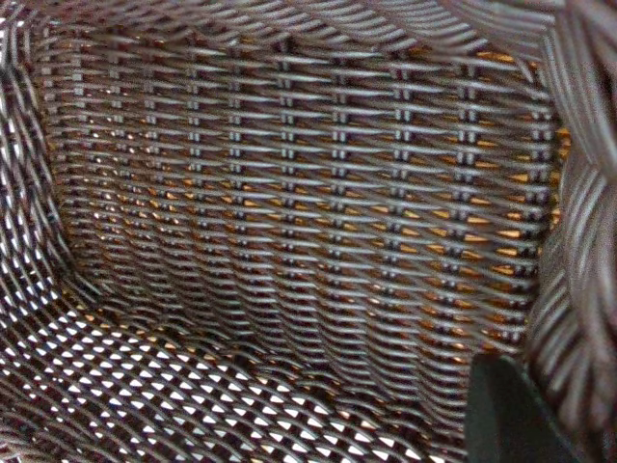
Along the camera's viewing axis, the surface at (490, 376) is 11.2 centimeters out.
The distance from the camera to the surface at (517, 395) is 10.4 centimeters.
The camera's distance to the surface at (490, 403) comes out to 10.3 centimeters.
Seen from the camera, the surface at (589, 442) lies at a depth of 11.0 centimeters.
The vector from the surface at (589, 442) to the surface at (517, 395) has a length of 2.0 centimeters.
